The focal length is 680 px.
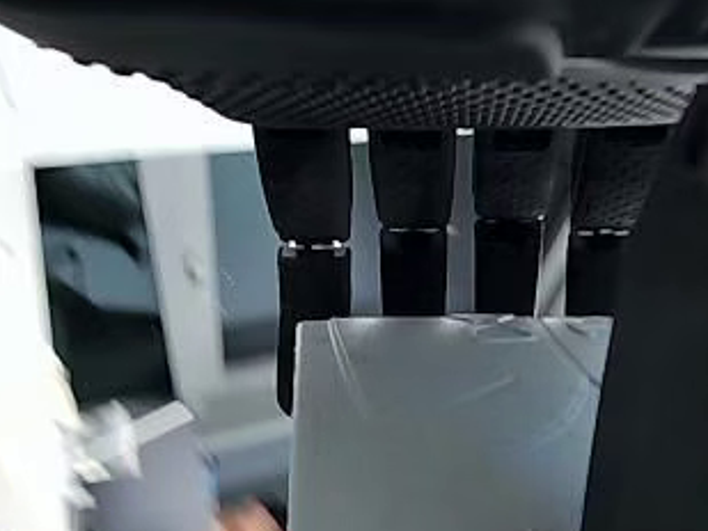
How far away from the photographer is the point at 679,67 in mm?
56

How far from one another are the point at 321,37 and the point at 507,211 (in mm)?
80

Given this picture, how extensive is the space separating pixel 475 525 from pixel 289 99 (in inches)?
2.13

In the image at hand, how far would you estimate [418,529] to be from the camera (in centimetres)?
8.1

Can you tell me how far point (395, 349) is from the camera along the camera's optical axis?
101 millimetres

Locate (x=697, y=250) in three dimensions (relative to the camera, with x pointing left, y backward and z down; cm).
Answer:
(-2.6, -5.0, -0.1)

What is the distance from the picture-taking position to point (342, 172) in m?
0.126

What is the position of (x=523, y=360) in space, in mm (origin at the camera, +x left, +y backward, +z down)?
(-24, -94, 14)

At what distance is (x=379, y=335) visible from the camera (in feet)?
0.340

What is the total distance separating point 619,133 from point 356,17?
69 millimetres

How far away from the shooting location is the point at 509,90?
0.068 m

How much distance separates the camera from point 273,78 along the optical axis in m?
0.070

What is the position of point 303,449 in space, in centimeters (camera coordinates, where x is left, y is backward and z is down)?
(0.6, -9.0, 2.4)

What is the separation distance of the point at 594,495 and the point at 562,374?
2.9 cm

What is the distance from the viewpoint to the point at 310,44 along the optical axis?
59 mm

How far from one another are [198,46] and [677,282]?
44 millimetres

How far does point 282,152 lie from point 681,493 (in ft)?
0.289

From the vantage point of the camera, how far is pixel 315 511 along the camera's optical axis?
8.5cm
